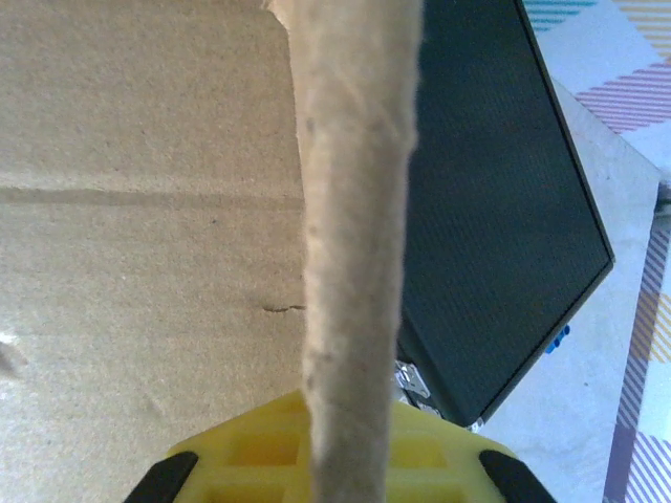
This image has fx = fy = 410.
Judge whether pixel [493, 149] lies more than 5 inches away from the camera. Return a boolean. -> True
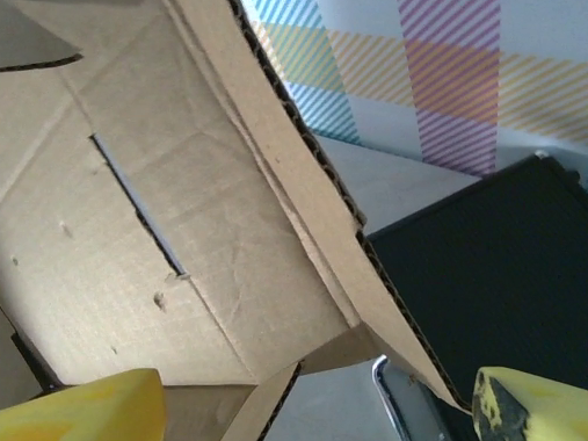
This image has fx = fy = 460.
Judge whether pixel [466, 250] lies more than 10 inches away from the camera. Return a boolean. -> True
